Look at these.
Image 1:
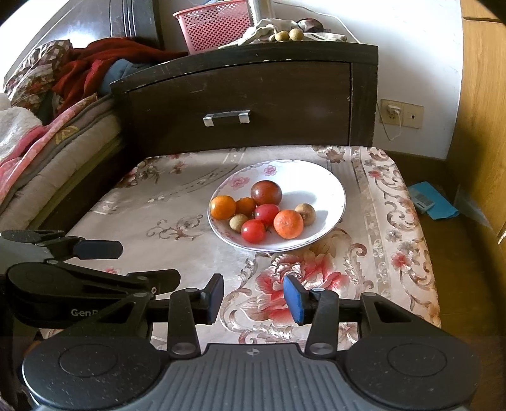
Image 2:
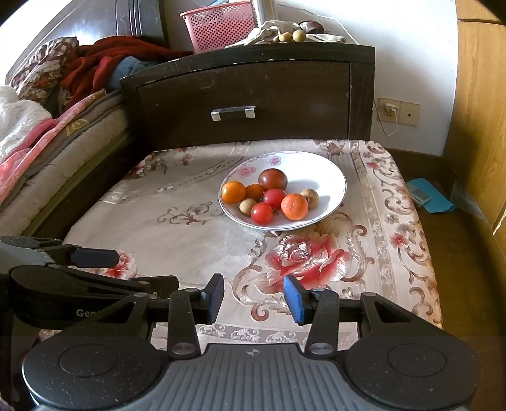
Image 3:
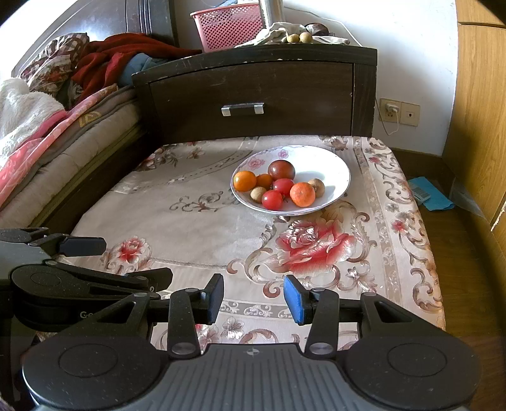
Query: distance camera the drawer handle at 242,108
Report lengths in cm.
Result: 44.8
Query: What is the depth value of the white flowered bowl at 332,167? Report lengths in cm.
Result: 36.4
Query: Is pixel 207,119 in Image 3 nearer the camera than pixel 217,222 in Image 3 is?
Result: no
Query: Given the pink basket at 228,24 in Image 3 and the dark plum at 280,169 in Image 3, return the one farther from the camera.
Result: pink basket
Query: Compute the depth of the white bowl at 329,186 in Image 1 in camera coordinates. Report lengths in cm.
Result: 31.5
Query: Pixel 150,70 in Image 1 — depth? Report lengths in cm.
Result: 36.7
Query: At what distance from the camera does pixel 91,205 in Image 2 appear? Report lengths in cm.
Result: 42.0
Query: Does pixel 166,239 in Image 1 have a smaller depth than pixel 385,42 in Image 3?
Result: yes
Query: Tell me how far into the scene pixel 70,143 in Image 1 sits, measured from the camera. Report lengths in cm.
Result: 35.9
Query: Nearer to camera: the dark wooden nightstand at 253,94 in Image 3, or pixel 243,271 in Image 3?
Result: pixel 243,271 in Image 3
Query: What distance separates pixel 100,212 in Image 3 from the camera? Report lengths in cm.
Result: 39.4
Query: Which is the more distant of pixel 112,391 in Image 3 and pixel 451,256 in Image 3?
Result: pixel 451,256 in Image 3
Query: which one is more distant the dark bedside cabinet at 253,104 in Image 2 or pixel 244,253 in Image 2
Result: dark bedside cabinet at 253,104 in Image 2
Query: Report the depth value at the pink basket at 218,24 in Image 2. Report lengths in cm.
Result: 46.4
